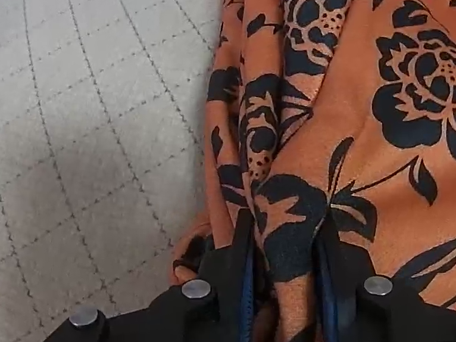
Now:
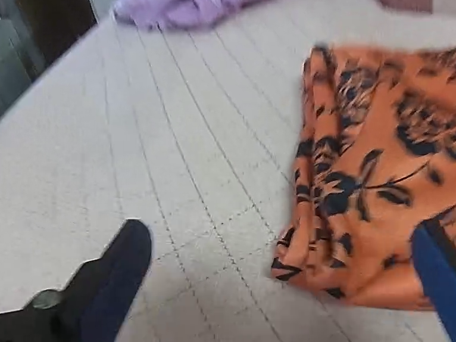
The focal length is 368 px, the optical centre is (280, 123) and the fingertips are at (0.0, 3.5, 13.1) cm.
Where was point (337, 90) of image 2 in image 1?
out of view
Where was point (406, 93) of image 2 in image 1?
[400, 18]
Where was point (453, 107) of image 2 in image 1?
out of view
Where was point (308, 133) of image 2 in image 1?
[229, 58]
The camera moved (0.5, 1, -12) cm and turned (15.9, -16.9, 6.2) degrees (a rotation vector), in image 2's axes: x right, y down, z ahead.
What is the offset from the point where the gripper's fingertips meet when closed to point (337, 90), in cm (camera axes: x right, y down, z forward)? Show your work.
Same point in image 1: out of view, so can't triangulate
Depth by eye ~ 28.9 cm
Right of the camera = (x - centre x) * depth / focal length = (337 - 280) * 28.9 / 368 = 4.5 cm
Down from the camera = (y - centre y) * depth / focal length = (90 - 123) * 28.9 / 368 = -2.6 cm
From the fingertips = (right, down, depth) - fingertips = (4.5, -2.6, 28.9) - (0.0, 3.5, 13.1) = (4.5, -6.1, 15.8) cm
Would the fingertips close on that exact spot? no
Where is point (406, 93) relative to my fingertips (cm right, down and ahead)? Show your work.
Same point in image 1: (400, 18)
Lens distortion: large, but it mostly cancels out here
Corrected for the turn = (400, 18) rotated by (-15.9, 16.9, -6.2) degrees = (519, 96)
Parallax in x = 519 - 406 = 113 px
Pixels from centre = 519 - 280 = 239 px
Depth = (focal length * move right - pixels from centre * move ahead) / parallax = (368 * 0.5 - 239 * (-12)) / 113 = (184 - (-2868)) / 113 = 3052 / 113 = 27.0 cm
Right of the camera ~ 9.8 cm
Down from the camera ~ -2.3 cm
From the fingertips = (right, down, depth) - fingertips = (9.8, -2.3, 27.0) - (0.0, 3.5, 13.1) = (9.8, -5.8, 13.9) cm
Would the fingertips close on that exact spot? no
